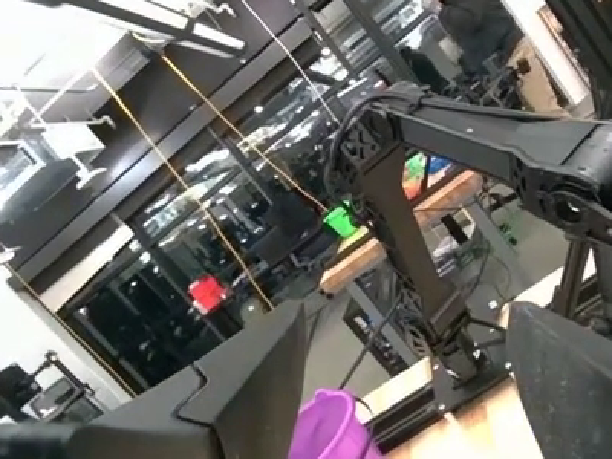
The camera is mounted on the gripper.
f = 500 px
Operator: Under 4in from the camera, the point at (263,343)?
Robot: Yes.
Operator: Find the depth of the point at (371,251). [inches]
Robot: 82.5in.
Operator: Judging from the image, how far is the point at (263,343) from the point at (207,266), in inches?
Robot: 204.5in.
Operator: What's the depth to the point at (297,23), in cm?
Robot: 458.8cm.
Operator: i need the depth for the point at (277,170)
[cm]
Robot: 488.1cm.
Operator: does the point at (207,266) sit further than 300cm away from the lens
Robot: Yes.
